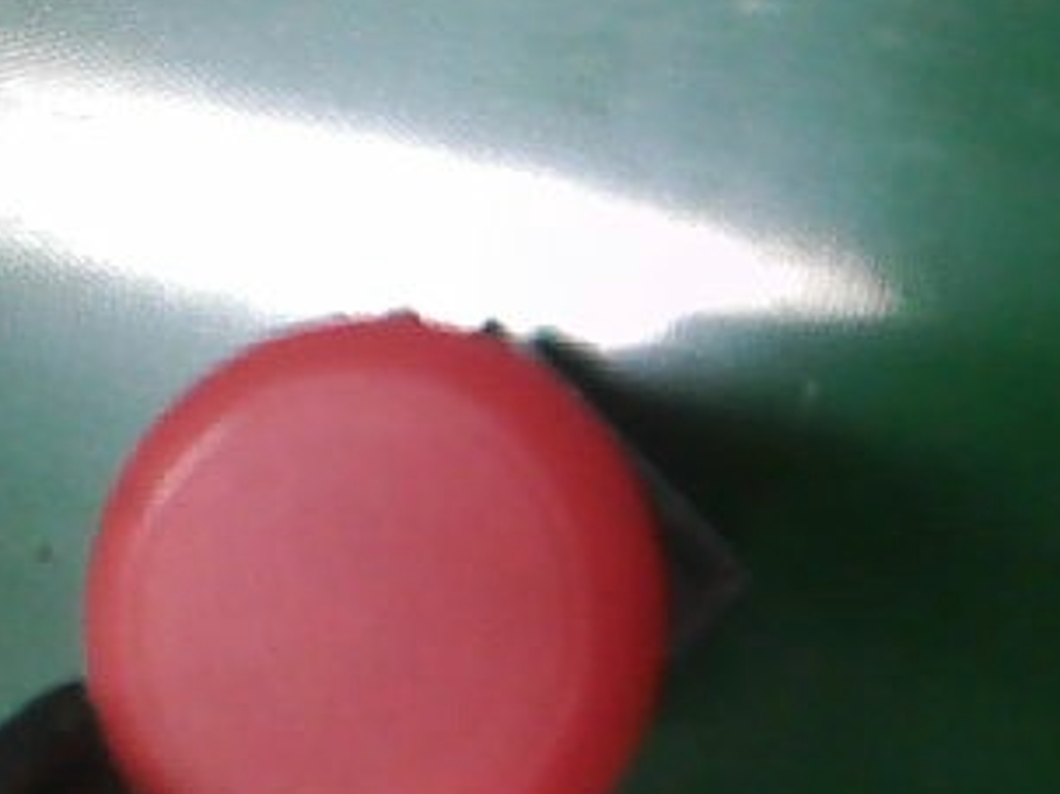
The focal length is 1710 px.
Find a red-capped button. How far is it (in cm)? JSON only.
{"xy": [383, 561], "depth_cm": 9.8}
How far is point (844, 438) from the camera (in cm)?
17.6
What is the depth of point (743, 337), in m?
0.177
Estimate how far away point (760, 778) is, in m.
0.175
